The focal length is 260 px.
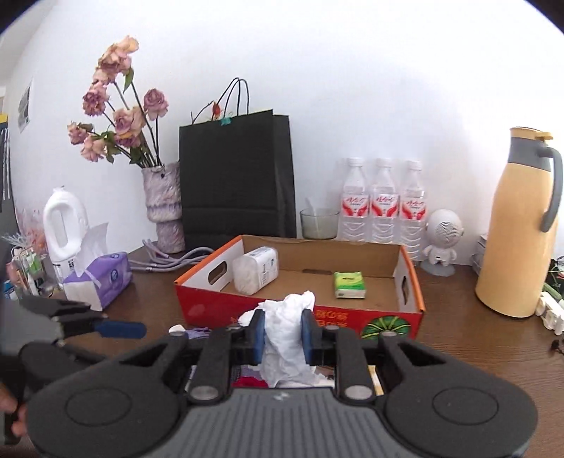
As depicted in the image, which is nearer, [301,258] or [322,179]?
[301,258]

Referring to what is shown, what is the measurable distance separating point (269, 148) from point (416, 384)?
0.49m

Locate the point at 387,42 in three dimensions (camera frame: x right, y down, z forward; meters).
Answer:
(0.232, -0.471, 0.406)

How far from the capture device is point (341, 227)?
0.55 metres

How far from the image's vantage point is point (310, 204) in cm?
61.5

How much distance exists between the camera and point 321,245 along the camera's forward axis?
1.656 ft

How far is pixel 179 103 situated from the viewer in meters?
0.62

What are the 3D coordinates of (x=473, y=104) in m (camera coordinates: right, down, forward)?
(0.420, -0.331, 0.392)

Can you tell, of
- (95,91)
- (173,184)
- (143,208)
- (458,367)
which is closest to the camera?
(458,367)

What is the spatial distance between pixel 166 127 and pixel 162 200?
9.83 inches

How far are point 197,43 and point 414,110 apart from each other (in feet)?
1.99

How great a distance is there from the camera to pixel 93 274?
0.39 metres

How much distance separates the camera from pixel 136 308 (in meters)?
0.42

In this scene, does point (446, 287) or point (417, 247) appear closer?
point (446, 287)

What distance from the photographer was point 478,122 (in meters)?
0.40

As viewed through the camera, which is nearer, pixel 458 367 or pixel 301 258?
pixel 458 367

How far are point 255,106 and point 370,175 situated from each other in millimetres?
322

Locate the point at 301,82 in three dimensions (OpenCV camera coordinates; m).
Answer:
(0.041, -0.395, 0.509)

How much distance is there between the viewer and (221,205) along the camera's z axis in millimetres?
564

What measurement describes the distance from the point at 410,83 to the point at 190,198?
569mm

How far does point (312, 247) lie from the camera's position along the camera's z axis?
513 mm

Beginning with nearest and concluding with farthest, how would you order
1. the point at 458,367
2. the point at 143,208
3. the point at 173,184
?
the point at 458,367 → the point at 173,184 → the point at 143,208

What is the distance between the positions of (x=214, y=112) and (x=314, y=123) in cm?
23.0
